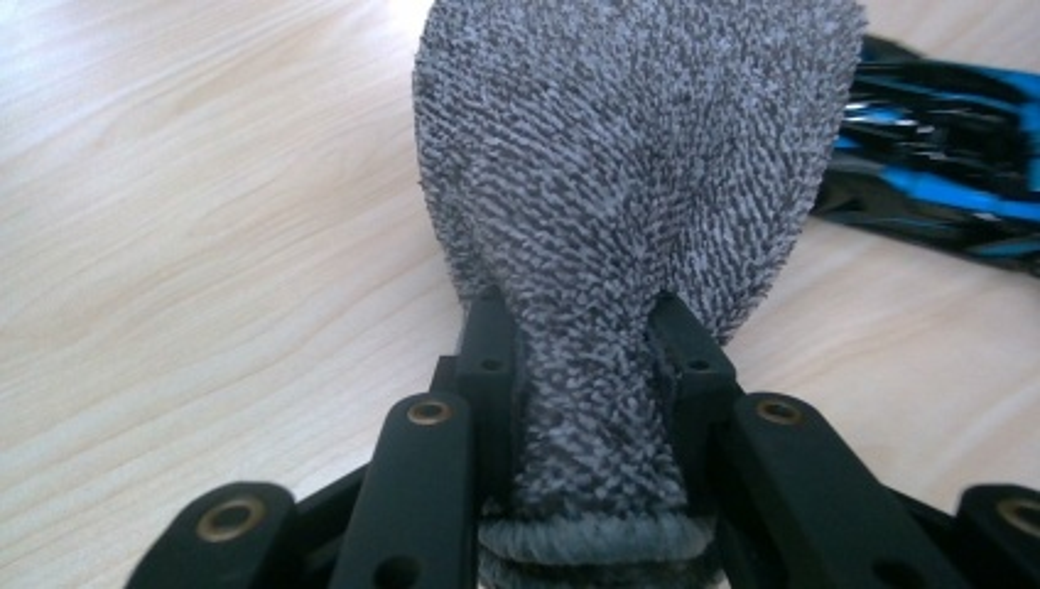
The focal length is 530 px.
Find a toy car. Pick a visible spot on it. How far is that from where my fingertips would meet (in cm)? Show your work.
Where the fingertips would meet: at (565, 329), depth ≈ 11.4 cm
Toy car: at (933, 170), depth ≈ 16.8 cm
Forward = object depth - fingertip depth = 16.8 - 11.4 = 5.4 cm
Right of the fingertips ≈ 12.2 cm
Down from the fingertips ≈ -4.7 cm
Straight-line distance = √(forward² + right² + down²) = √(5.4² + 12.2² + (-4.7)²) = 14.1 cm
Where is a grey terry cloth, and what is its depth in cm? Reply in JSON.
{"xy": [626, 119], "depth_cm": 9.0}
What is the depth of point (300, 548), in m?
0.06
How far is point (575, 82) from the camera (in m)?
0.09
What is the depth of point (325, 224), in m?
0.20
